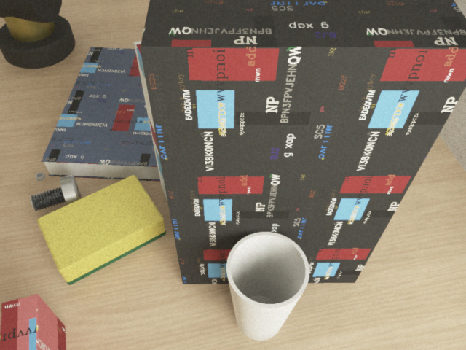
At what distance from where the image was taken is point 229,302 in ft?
1.405

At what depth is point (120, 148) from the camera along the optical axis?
519mm

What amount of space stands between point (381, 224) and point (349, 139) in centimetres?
11.4

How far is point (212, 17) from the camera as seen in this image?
235 millimetres

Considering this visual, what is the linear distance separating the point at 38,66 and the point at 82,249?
363 mm

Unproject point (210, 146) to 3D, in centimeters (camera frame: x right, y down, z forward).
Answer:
(-1.5, -1.8, 27.5)

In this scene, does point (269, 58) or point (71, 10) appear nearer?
point (269, 58)

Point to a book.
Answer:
(104, 122)

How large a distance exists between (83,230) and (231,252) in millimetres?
182

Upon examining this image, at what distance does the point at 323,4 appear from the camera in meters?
0.245

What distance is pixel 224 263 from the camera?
40.4 cm

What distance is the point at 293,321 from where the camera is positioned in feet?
1.368

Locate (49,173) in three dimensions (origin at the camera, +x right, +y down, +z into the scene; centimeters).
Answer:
(-22.9, -0.1, 52.7)

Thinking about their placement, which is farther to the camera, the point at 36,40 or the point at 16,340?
the point at 36,40

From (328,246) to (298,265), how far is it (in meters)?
0.044

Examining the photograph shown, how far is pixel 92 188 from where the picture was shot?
515 mm

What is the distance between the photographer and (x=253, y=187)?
31.1cm

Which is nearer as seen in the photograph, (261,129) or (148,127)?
(261,129)

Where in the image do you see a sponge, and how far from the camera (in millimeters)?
[101, 228], 442 millimeters
